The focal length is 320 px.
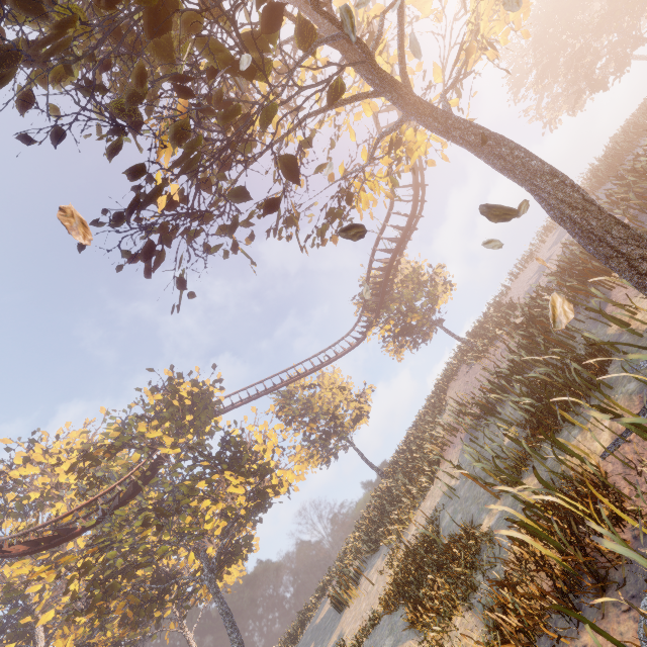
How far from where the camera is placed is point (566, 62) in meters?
25.1

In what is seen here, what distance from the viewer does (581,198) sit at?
4.47m

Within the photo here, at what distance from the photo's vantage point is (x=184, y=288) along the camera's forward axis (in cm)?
785

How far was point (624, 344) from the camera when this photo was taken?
17.0ft

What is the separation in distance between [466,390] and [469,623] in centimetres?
1749

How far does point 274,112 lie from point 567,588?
7319mm

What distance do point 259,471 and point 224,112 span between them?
21001 millimetres

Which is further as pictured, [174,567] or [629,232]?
[174,567]

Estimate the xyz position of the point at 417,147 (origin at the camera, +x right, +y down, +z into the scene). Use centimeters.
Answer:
(235, -444, 814)

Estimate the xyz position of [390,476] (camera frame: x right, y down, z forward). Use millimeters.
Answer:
(5764, 13130, 27734)

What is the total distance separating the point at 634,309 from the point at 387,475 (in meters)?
25.6

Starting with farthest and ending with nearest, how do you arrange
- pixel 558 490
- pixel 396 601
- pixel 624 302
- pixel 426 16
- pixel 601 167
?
pixel 601 167
pixel 396 601
pixel 624 302
pixel 426 16
pixel 558 490

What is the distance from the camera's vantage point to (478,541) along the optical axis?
7.36m

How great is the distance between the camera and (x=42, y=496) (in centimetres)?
3228

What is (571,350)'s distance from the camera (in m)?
9.34

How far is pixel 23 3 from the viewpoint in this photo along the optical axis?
316cm

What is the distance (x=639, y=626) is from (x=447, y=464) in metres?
13.7

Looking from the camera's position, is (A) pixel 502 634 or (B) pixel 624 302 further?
(B) pixel 624 302

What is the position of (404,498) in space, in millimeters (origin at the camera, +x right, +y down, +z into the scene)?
(4100, 8836, 16297)

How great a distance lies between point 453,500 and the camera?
11.5m

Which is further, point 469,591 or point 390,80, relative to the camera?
point 469,591

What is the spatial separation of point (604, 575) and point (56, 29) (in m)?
7.95

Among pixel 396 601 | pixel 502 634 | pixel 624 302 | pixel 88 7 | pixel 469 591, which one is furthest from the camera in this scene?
pixel 396 601
